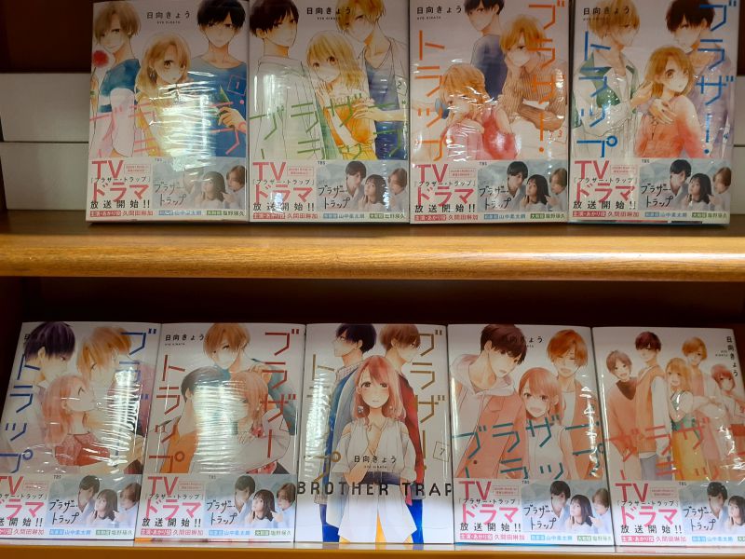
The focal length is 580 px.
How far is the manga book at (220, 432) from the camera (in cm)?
50.8
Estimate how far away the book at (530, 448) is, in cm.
50.6
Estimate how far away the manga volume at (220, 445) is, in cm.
50.8
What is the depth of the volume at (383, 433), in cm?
50.7
